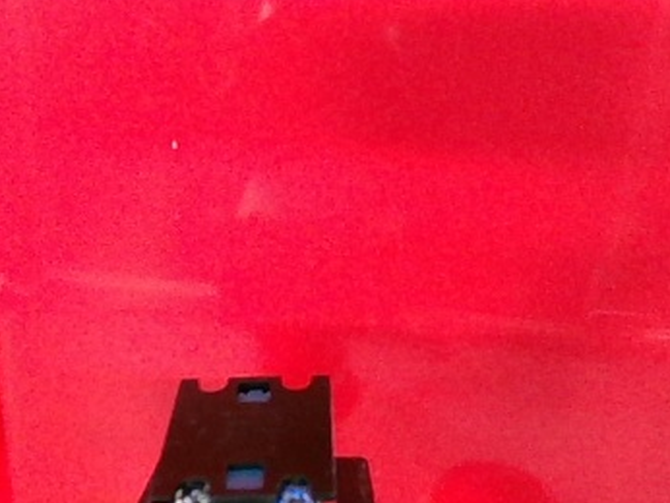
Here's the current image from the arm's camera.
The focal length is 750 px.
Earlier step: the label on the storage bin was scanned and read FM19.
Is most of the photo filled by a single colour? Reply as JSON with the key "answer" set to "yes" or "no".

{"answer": "yes"}

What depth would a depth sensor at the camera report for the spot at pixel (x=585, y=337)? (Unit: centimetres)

It's about 18.1 centimeters away.

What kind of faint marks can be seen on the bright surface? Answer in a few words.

pale streaks and smudges

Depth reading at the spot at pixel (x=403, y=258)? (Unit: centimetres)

Roughly 17.3 centimeters from the viewpoint.

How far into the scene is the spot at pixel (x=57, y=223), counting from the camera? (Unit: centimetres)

17.0 centimeters from the camera.

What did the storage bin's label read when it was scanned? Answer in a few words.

FM19

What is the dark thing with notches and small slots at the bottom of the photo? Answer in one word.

gripper

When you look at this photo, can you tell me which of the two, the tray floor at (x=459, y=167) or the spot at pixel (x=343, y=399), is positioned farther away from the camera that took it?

The spot at pixel (x=343, y=399) sits farther back.

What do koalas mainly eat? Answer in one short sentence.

Koalas mainly eat eucalyptus leaves.

